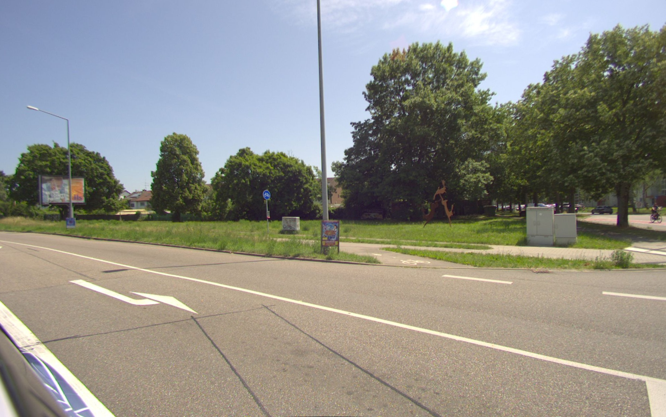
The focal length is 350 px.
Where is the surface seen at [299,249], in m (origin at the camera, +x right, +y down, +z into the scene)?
(-1.05, 1.53, 12.82)

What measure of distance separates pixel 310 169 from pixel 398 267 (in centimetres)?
4139

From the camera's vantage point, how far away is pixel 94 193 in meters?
71.4

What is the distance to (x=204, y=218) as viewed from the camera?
6459cm

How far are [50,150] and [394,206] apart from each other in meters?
62.1

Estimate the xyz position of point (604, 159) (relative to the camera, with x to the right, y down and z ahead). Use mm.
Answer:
(14438, -2422, 18063)

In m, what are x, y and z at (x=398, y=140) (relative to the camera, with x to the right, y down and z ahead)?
(7.88, -7.13, 38.36)

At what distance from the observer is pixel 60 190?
3461 centimetres

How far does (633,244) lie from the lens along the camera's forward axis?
46.2 ft

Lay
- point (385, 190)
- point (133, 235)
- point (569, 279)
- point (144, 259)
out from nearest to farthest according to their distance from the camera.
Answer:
point (569, 279) → point (144, 259) → point (133, 235) → point (385, 190)

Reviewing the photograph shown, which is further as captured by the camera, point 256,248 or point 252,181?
point 252,181

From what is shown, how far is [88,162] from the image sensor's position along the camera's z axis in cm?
6551

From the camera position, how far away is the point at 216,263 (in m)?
11.0

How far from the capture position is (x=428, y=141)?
3925 centimetres

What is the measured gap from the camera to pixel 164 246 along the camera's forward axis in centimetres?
1705

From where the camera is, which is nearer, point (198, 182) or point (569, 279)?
point (569, 279)

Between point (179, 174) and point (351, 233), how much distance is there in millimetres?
44215

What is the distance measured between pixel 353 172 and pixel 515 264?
31.0m

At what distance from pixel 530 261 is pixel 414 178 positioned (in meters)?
27.6

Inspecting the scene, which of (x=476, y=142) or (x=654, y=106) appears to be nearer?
(x=654, y=106)

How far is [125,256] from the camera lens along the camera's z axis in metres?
13.2

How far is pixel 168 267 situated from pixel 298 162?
134ft

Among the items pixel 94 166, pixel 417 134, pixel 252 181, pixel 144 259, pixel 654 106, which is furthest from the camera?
pixel 94 166
